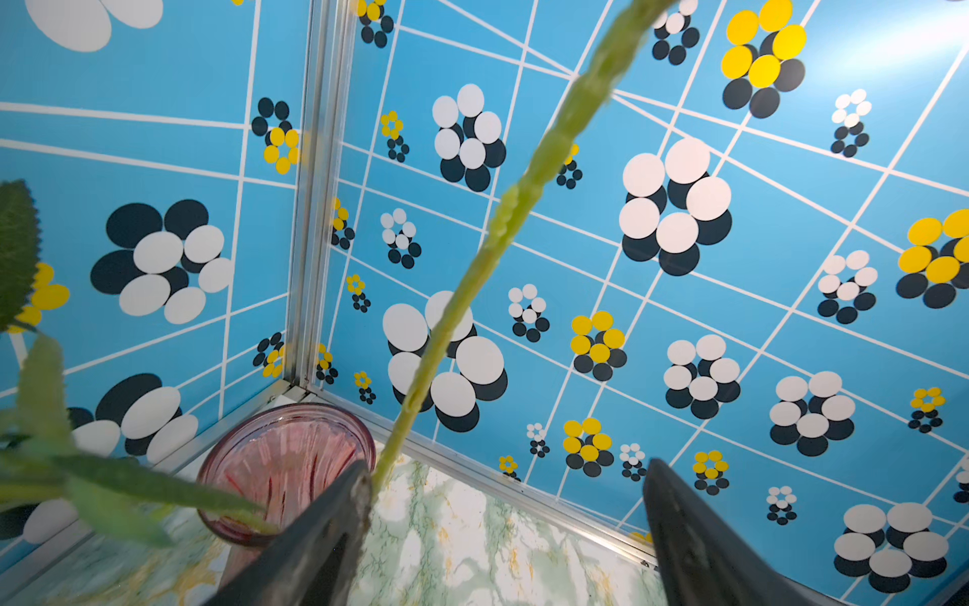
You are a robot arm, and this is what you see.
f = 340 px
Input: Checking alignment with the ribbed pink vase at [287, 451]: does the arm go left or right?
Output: Pretty sure it's left.
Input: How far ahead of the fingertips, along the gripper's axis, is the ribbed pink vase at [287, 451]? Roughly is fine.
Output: That'd be 11cm.
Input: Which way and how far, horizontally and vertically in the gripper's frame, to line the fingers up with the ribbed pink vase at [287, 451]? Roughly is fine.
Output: Shift 15cm to the left and 12cm down.
